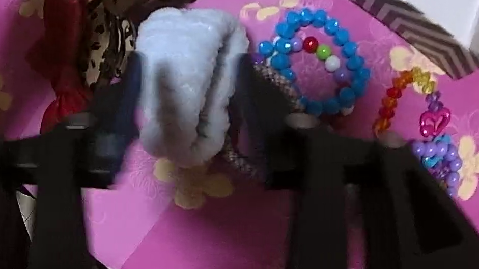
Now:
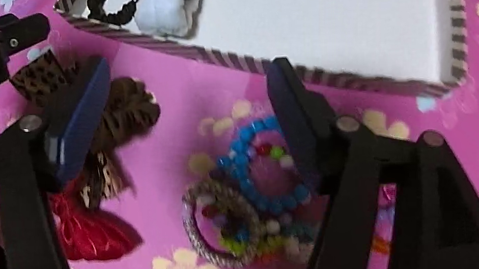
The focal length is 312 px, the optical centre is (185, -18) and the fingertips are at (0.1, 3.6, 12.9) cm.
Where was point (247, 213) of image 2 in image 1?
[287, 95]
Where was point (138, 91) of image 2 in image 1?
out of view
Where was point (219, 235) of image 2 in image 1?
[247, 133]
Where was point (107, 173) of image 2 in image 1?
[129, 43]
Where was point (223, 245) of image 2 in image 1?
[250, 146]
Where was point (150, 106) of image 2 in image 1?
out of view
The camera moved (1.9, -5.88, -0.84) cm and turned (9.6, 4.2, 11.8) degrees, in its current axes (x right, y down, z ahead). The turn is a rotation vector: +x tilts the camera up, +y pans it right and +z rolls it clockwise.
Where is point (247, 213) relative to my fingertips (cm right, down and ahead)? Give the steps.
Same point in image 1: (287, 95)
Lens distortion: too large to triangulate
Estimated depth ≈ 14.6 cm
Right of the camera ≈ 3.7 cm
Down from the camera ≈ 13.8 cm
Offset = (right, down, depth) - fingertips = (3.7, 13.8, 14.6) - (0.1, 3.6, 12.9) = (3.6, 10.2, 1.7) cm
Would the fingertips close on that exact spot? no
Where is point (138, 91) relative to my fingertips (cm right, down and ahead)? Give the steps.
Same point in image 1: out of view, so can't triangulate
Estimated depth ≈ 22.1 cm
Right of the camera ≈ -3.5 cm
Down from the camera ≈ 8.2 cm
Offset = (right, down, depth) - fingertips = (-3.5, 8.2, 22.1) - (0.1, 3.6, 12.9) = (-3.6, 4.6, 9.2) cm
Would the fingertips close on that exact spot? no
